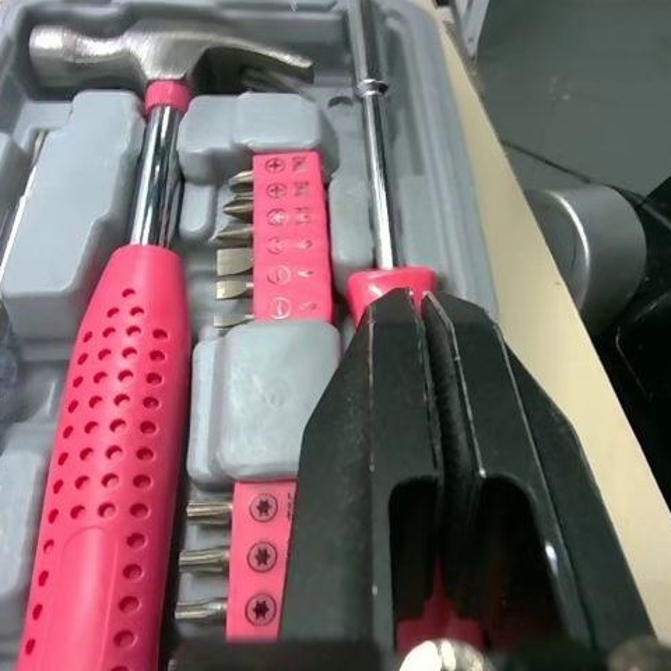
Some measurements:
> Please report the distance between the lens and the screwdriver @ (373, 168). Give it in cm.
Approximately 12.7 centimetres.
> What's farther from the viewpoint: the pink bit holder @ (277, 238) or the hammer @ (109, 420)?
The pink bit holder.
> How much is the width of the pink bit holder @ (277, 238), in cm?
Approximately 1.6 centimetres.
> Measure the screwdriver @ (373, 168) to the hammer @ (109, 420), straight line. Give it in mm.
Approximately 77 millimetres.
